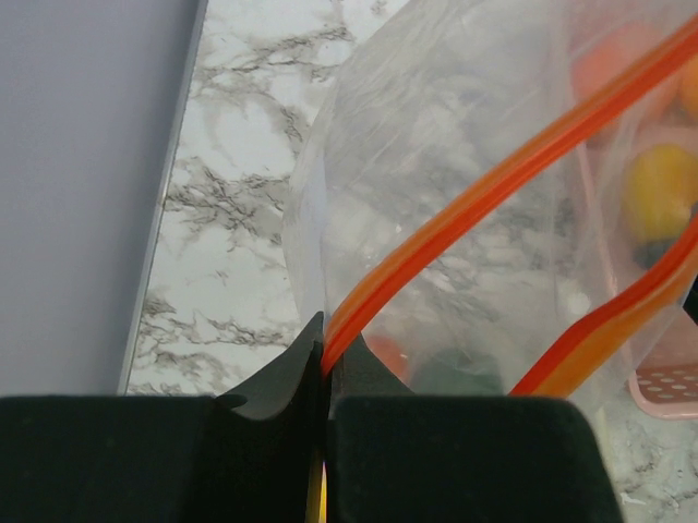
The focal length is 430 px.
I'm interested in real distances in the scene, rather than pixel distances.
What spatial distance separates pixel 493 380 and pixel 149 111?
0.443 m

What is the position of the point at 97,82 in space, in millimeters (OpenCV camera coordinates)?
(-238, -173, 394)

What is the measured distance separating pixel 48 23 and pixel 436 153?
341 millimetres

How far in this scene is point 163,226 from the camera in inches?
18.08

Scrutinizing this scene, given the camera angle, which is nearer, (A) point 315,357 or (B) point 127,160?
(A) point 315,357

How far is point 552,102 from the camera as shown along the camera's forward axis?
36.9 centimetres

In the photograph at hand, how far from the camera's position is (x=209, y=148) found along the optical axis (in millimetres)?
449

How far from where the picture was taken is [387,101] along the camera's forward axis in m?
0.405

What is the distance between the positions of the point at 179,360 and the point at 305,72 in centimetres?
32.3

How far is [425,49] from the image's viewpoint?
0.397 meters

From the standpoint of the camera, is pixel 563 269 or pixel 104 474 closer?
pixel 104 474

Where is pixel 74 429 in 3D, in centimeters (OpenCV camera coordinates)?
(-2.1, 1.2, 3.2)

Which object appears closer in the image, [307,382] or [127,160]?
[307,382]

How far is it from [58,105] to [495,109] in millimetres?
384

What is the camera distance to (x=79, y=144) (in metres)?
0.391

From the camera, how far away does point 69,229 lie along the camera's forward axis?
1.312ft

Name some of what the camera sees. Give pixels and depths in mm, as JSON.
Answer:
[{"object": "bag", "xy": [436, 142], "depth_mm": 397}]

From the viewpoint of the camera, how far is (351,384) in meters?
0.084
